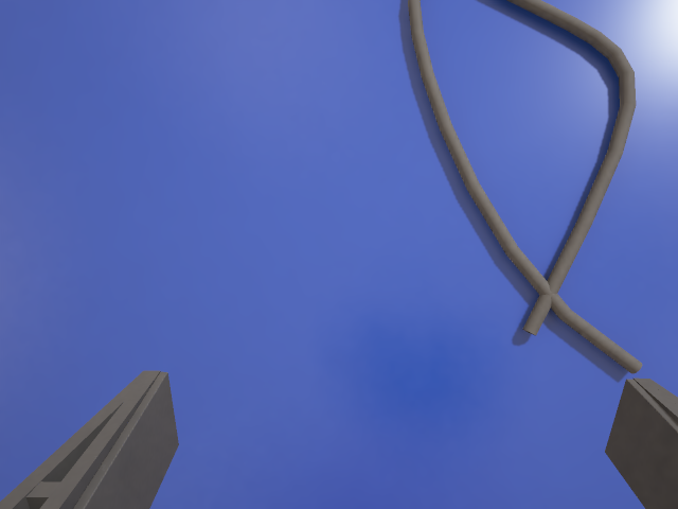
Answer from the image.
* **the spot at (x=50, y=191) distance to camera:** 22.6 cm.
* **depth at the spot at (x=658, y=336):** 17.8 cm.
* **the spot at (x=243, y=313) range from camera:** 20.5 cm.
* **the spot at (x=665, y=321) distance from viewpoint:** 17.8 cm.
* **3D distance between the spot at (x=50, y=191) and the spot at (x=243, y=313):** 12.2 cm.
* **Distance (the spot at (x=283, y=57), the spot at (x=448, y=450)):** 19.5 cm.
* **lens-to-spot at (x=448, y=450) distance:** 18.5 cm.
